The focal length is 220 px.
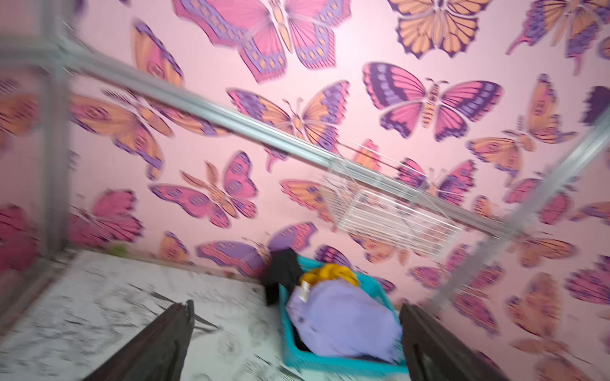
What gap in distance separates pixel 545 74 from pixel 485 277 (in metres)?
0.585

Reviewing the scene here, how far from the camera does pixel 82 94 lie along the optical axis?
385 millimetres

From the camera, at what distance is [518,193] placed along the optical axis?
73.3cm

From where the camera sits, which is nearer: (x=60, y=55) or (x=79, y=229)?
(x=60, y=55)

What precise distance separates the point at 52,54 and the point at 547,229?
3.935ft

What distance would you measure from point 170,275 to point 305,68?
0.543m

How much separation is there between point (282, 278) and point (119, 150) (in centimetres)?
43.5

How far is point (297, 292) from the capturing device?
49.4 centimetres

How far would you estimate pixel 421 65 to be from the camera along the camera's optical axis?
0.499 meters

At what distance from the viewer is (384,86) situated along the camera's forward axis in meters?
0.500

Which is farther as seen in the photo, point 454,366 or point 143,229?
point 143,229

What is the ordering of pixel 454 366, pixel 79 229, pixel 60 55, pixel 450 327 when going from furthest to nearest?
pixel 450 327
pixel 79 229
pixel 60 55
pixel 454 366

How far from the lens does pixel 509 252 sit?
2.471ft

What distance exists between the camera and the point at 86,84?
0.380m

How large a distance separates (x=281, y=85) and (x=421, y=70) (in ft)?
1.024

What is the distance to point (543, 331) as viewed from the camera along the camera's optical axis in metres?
0.636

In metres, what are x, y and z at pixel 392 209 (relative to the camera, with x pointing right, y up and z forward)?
(0.248, -0.051, 0.653)

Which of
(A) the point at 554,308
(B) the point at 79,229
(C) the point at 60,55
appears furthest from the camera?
(A) the point at 554,308

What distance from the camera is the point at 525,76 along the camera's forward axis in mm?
565

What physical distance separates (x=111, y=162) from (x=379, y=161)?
0.603 meters

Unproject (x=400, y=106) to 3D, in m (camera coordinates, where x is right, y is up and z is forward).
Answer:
(0.221, 0.183, 0.528)

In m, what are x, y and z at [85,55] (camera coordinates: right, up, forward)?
(-0.361, 0.209, 0.353)

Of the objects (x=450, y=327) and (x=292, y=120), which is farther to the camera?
(x=450, y=327)
